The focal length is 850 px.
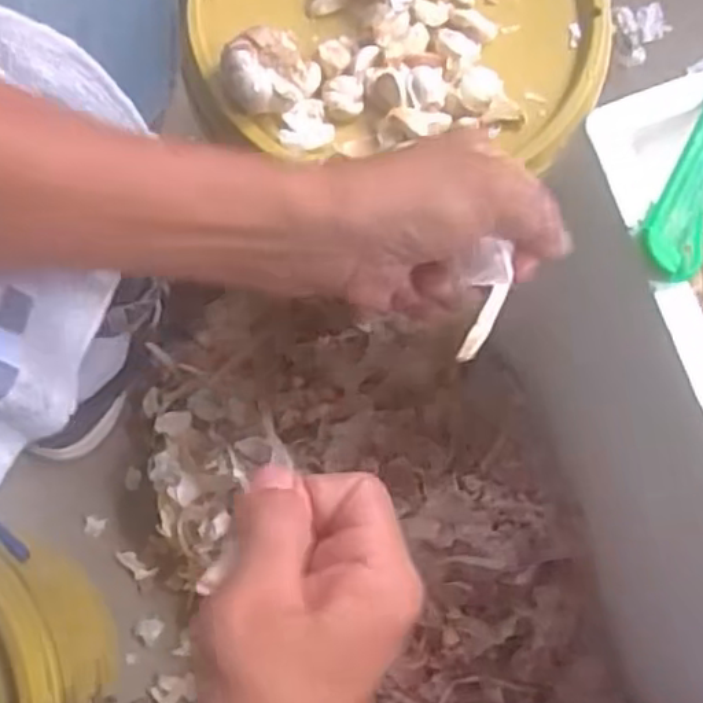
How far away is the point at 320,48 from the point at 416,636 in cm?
44.8

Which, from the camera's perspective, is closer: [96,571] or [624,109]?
[624,109]

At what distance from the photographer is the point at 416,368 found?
714 millimetres

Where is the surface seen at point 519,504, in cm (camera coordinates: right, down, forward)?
(12.8, 11.7, 65.1)

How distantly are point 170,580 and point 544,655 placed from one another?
1.100 feet

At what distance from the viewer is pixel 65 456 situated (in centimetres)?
75.7

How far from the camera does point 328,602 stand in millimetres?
287

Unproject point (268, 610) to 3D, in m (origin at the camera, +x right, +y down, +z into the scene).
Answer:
(-0.027, 0.085, 0.277)

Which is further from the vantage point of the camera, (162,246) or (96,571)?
(96,571)

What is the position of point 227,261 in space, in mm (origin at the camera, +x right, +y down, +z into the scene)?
(-53, -38, 364)

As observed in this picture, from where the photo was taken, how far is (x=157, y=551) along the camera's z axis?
2.549ft

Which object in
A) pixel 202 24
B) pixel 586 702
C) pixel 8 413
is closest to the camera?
pixel 8 413

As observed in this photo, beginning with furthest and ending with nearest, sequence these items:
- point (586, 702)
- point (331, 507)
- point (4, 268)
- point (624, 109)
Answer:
point (586, 702)
point (624, 109)
point (4, 268)
point (331, 507)

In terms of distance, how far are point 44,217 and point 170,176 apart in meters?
0.052

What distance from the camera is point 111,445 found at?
2.631 feet

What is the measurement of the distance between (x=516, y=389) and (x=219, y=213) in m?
0.387

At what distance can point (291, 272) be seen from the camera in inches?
14.79

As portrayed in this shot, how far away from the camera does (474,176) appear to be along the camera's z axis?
0.362 m

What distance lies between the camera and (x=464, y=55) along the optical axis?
1.849ft

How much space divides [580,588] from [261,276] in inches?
17.32

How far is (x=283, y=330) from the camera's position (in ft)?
2.542

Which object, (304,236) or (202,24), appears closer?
(304,236)

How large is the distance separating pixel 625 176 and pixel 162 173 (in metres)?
0.254
